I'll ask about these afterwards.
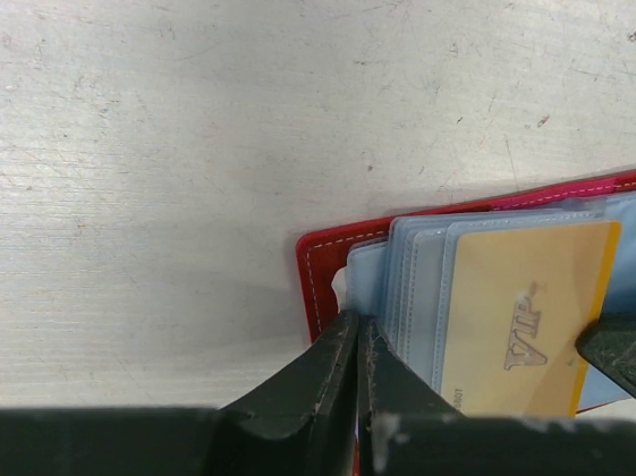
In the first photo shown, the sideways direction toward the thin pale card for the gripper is right.
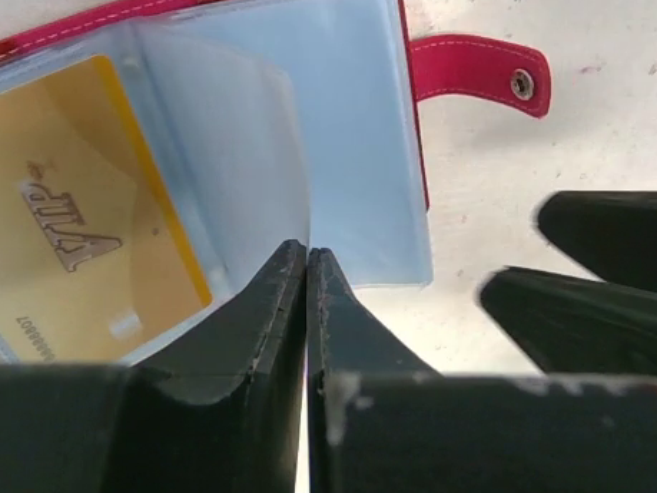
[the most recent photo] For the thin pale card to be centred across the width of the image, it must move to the right.
